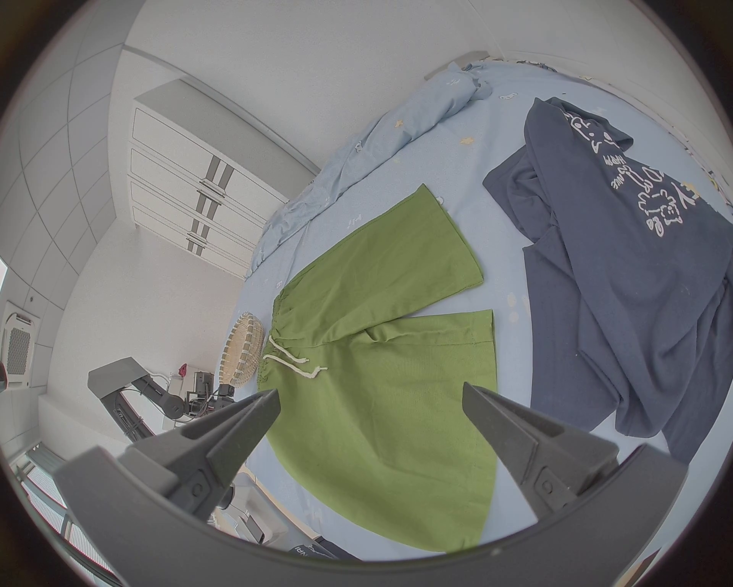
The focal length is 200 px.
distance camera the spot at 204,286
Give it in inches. 96.4
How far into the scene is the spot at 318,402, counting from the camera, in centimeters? 29.2
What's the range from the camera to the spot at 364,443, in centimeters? 20.7
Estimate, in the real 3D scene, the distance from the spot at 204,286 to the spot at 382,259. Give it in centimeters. 321.1
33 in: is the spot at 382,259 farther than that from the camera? nope
